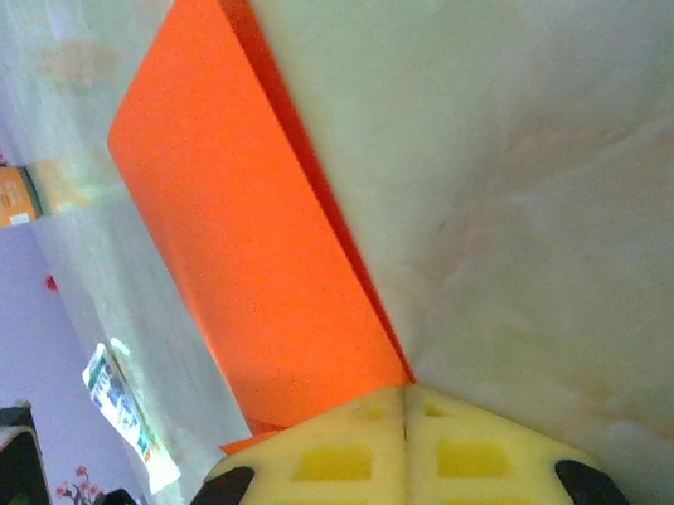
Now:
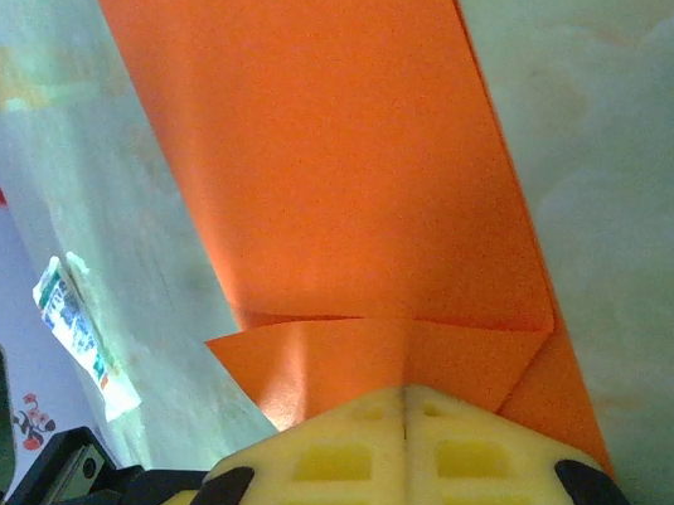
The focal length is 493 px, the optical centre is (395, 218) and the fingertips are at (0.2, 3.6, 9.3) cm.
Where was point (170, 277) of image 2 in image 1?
[196, 376]
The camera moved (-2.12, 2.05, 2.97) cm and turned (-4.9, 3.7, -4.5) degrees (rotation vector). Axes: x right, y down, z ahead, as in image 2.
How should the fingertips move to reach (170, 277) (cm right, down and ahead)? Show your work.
In image 1: (196, 376)
Lens distortion: small
Without the rotation = (196, 376) rotated by (4.9, -3.7, 4.5) degrees = (153, 317)
Shift in y = 317 − 277 = 40 px
Pixels from centre = 317 − 218 = 99 px
Depth = (focal length × move down − pixels from centre × move ahead) / shift = (493 × 2.05 − 99 × 2.97) / 40 = (1010.65 − 294.03) / 40 = 716.62 / 40 = 17.9 cm
Right of the camera = (x − centre x) × depth / focal length = (170 − 395) × 17.9 / 493 = -8.2 cm
Down from the camera = (y − centre y) × depth / focal length = (277 − 218) × 17.9 / 493 = 2.1 cm
Offset = (right, down, depth) − fingertips = (-8.2, 2.1, 17.9) − (0.2, 3.6, 9.3) = (-8.4, -1.5, 8.6) cm
Would closing now pinch that exact spot? no
